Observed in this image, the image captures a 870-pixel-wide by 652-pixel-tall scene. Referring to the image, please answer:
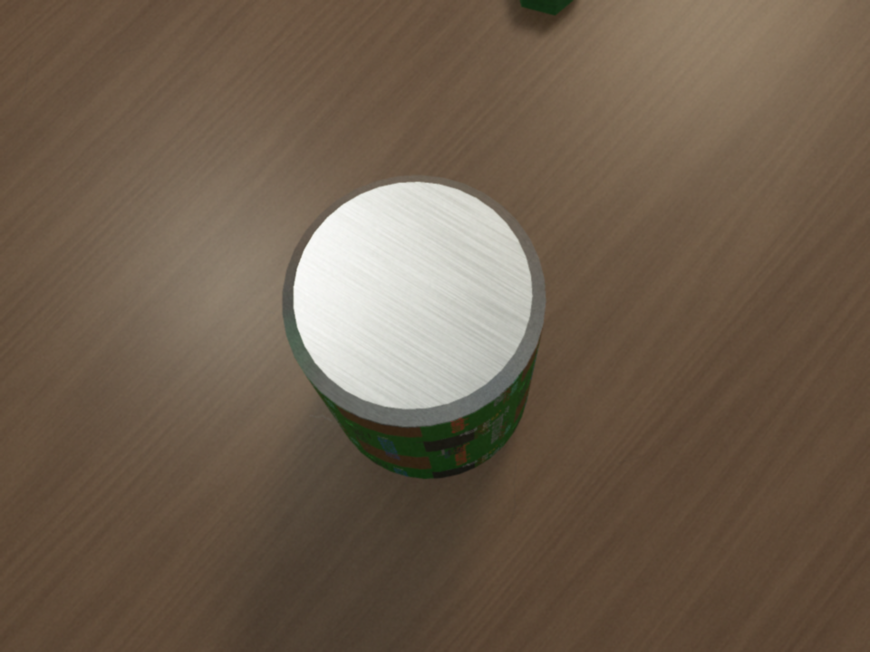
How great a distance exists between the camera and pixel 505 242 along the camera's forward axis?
0.941 ft

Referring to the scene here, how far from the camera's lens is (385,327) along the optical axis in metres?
0.281

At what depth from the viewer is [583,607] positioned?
36.4cm

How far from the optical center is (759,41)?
425 millimetres

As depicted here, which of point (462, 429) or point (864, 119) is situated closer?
point (462, 429)

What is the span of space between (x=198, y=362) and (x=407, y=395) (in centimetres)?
14.6

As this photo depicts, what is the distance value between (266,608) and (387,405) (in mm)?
132

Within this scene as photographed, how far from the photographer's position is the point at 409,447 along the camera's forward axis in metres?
0.310

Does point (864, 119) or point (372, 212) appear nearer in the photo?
point (372, 212)

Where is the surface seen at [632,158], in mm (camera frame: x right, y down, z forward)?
(79, -67, 412)

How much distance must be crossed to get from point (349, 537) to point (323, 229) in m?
0.134

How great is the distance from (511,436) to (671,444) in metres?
0.059

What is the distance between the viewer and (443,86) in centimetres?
42.5

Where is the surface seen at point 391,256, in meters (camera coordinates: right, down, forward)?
(-0.012, -0.019, 0.287)

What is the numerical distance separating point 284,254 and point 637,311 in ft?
0.458

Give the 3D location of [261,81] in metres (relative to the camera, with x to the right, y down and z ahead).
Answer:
(-0.072, -0.102, 0.428)

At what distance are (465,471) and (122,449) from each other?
129 mm

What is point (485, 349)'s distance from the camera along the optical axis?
0.914 feet

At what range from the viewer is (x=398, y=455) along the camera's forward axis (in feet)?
1.080

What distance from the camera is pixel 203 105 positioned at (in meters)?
0.426
